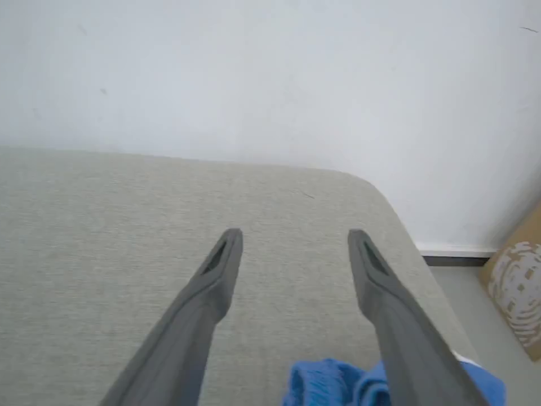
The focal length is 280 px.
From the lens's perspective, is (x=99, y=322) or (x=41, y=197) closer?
(x=99, y=322)

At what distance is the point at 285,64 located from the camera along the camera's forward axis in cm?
44.4

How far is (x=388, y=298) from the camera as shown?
2.83 inches

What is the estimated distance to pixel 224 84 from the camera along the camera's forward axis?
1.527 ft

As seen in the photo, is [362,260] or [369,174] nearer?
[362,260]

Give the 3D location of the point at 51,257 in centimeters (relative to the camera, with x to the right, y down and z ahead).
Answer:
(-18.9, 4.7, 25.0)

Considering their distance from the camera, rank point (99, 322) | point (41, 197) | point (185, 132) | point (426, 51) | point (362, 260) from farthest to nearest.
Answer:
1. point (185, 132)
2. point (426, 51)
3. point (41, 197)
4. point (99, 322)
5. point (362, 260)

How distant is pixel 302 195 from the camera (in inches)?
15.53

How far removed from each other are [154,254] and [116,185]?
14.2 cm

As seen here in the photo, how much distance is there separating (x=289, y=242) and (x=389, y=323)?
0.236 meters

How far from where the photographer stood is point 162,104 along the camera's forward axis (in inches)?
19.21

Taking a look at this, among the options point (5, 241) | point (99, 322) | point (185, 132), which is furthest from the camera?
point (185, 132)

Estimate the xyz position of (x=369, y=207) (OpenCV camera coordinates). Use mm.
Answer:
(144, 5, 393)

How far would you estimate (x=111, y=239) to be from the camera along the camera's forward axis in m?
0.276

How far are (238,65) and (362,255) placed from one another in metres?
0.432

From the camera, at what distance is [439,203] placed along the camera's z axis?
566 millimetres

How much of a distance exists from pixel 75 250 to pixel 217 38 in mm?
345

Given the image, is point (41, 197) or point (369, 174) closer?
point (41, 197)

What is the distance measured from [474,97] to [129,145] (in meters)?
0.611

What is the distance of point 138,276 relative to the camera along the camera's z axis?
24.3cm

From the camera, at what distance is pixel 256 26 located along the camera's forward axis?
41.9 cm

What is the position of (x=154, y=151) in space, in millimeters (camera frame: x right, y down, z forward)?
(-210, -94, 536)

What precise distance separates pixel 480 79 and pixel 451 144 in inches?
4.51
